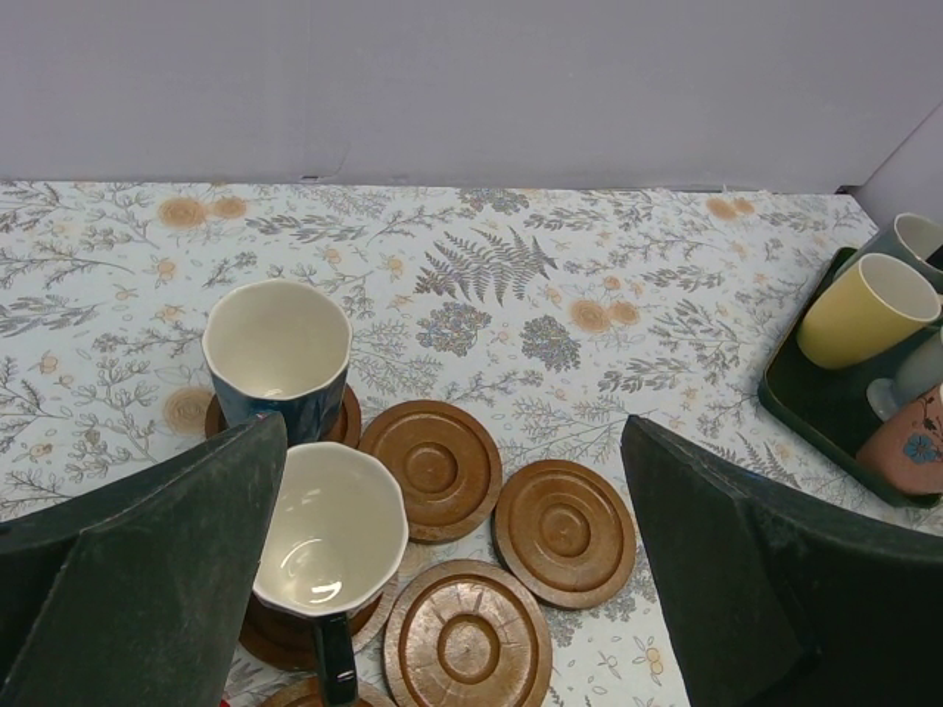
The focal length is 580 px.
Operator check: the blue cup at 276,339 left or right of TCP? That's left.
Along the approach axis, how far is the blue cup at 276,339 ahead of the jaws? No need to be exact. 16 cm forward.
